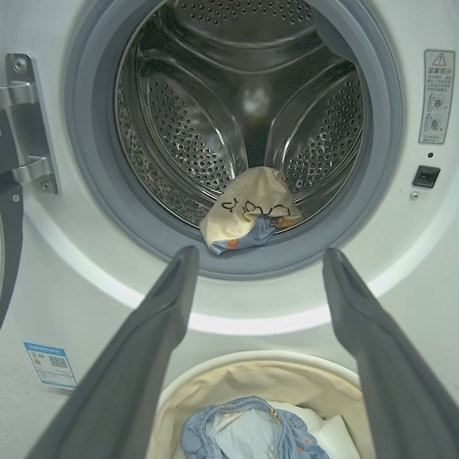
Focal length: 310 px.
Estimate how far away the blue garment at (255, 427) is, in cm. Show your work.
Real size ~ 15.8 cm
Edges: (182, 427), (306, 427)
Size in the image = 306 - 182 = 124 px
Distance = focal length * real size / size in the image = 310 * 15.8 / 124 = 39.5 cm
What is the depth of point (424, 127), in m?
0.296
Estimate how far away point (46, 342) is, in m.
0.456
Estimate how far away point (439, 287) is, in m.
0.370
